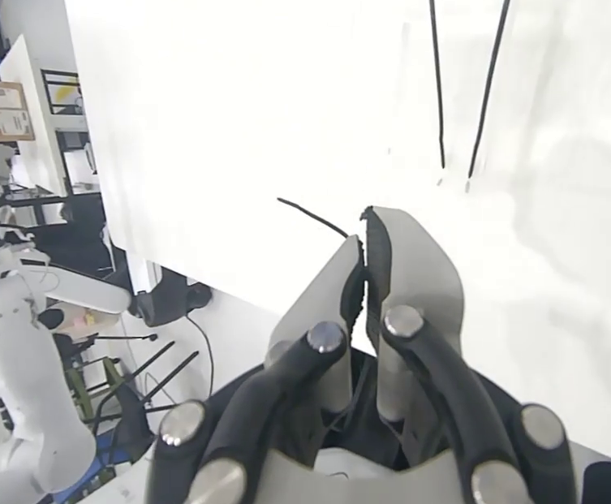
Question: does the spot at pixel (228, 285) sit further than 300 mm away from the lens
(yes/no)
Answer: Yes.

Question: Depth estimate for the spot at pixel (108, 2), please. Use mm.
Answer: It's 591 mm away.

Question: what depth is the spot at pixel (318, 174) at
Use mm.
Answer: The spot at pixel (318, 174) sits about 303 mm away.

Question: What's the as-the-crow-flies distance from the spot at pixel (535, 434) to the spot at pixel (108, 2)? Use mm.
Answer: Straight line: 743 mm.

Question: Guess how far the spot at pixel (148, 284) is from the lens. Use mm.
Answer: The camera is 2009 mm from the spot at pixel (148, 284).

Question: Kindly provide the distance between the spot at pixel (379, 269) and the spot at pixel (148, 284). Use mm.
Answer: Just about 2060 mm.

